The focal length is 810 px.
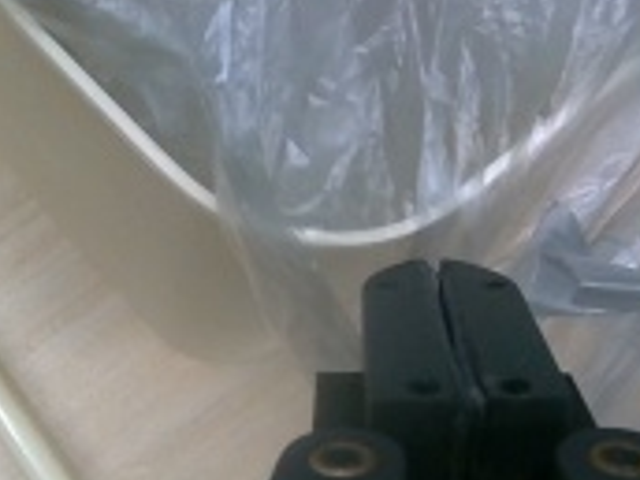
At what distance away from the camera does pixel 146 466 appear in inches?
8.68

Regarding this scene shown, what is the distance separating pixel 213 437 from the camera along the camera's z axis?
0.23 m

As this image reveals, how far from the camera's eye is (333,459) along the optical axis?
7.2cm

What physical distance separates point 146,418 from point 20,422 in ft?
0.11

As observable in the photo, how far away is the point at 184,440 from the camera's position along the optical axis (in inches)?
8.85

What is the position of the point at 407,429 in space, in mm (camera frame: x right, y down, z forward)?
(9, 19, 78)

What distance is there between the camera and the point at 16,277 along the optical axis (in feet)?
0.75

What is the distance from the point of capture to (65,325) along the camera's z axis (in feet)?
0.75

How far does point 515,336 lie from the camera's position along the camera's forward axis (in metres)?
0.09

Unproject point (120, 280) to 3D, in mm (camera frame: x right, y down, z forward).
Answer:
(-53, 11, 217)

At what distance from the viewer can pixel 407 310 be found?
3.78 inches

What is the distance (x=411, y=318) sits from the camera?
0.09 meters

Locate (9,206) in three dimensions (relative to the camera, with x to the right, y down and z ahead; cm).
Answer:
(-8.8, -0.9, 23.5)
